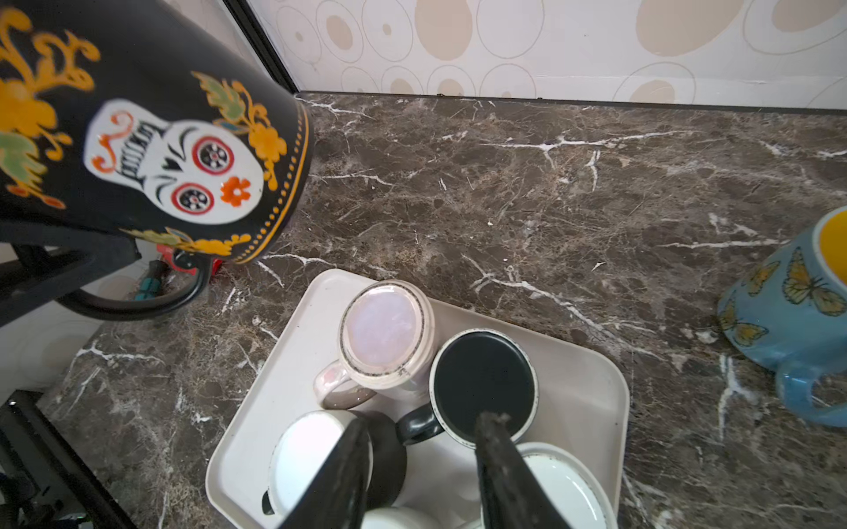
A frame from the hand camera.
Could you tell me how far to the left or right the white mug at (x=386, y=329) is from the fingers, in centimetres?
left 2.7 centimetres
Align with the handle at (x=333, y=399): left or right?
left
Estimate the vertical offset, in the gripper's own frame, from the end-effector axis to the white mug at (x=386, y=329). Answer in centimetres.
down 6.3 centimetres
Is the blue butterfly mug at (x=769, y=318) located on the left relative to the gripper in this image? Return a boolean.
false
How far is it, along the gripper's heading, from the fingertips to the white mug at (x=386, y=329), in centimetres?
12.6 centimetres
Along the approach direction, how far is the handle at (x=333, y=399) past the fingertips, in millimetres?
119 millimetres
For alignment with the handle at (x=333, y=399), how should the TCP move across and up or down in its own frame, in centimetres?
left 7.6 centimetres, then down 12.9 centimetres
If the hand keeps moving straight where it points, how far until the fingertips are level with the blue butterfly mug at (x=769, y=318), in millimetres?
121 millimetres
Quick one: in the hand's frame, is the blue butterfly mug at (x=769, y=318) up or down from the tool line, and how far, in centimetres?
down 5.2 centimetres
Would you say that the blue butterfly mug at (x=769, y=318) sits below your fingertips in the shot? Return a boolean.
false
